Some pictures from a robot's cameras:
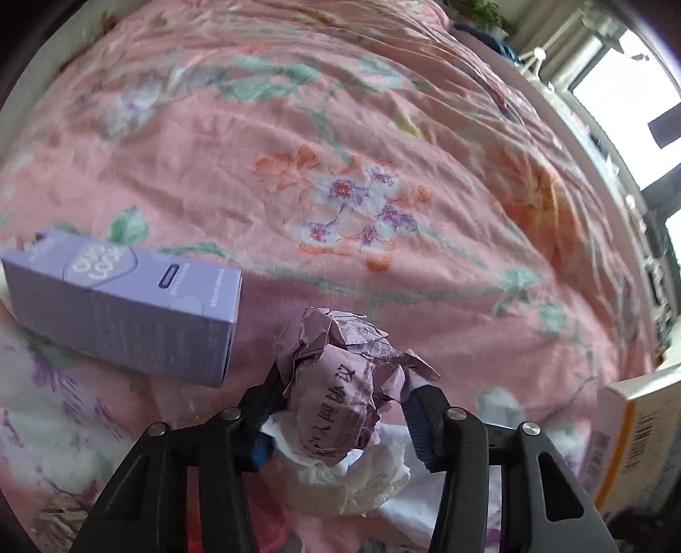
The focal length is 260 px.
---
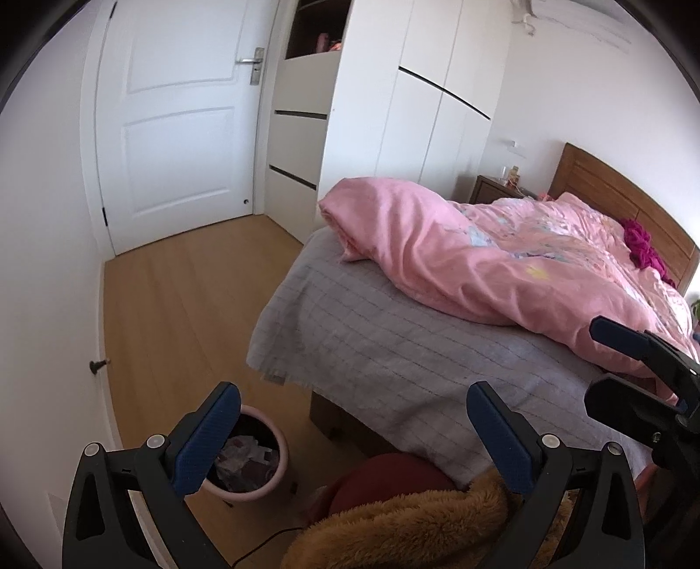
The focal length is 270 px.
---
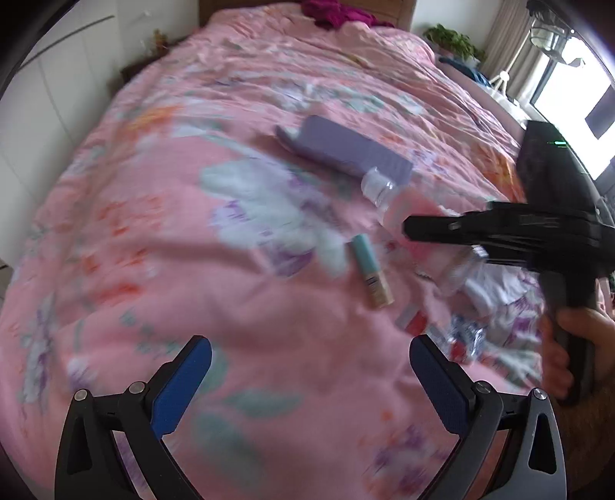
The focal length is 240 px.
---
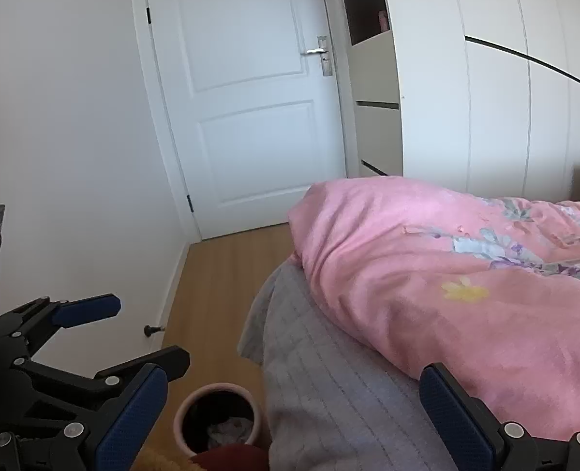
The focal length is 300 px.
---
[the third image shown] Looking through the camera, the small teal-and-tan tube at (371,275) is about 218 millimeters away.
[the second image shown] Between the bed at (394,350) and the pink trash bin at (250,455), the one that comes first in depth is the bed.
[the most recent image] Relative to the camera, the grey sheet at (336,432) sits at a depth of 151 millimeters.
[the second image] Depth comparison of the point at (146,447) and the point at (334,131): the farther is the point at (334,131).
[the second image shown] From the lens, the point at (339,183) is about 340 millimeters away.
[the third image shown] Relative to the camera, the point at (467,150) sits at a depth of 346 millimeters.
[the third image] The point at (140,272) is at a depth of 136 millimeters.
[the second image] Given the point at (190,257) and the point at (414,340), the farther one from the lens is the point at (190,257).
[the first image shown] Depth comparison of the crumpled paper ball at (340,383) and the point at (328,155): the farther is the point at (328,155).
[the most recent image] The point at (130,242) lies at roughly 1013 millimeters from the camera.
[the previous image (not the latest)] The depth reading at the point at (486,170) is 330 millimeters.
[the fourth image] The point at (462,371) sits 112 millimeters from the camera.
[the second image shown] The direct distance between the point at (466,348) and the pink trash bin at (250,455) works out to 506 millimeters.
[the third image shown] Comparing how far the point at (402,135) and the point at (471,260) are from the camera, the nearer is the point at (471,260).
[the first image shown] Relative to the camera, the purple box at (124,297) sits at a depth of 64 millimeters.
